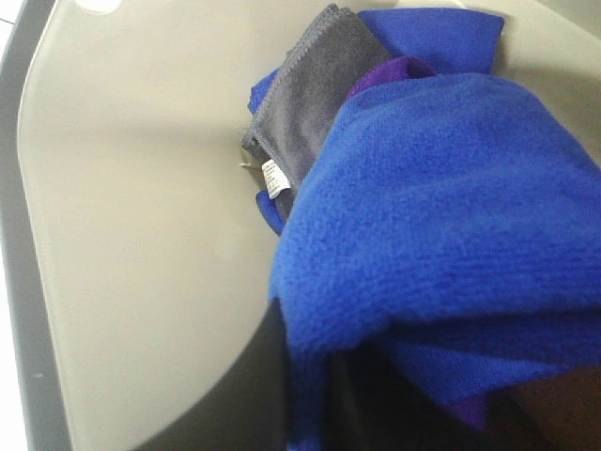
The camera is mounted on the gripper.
farther target (the point at (492, 23), the point at (179, 403)) - The point at (492, 23).
depth of the purple cloth near (390, 73) - 250 mm.
true distance the point at (387, 69) to the grey towel near (310, 103) - 51 mm.
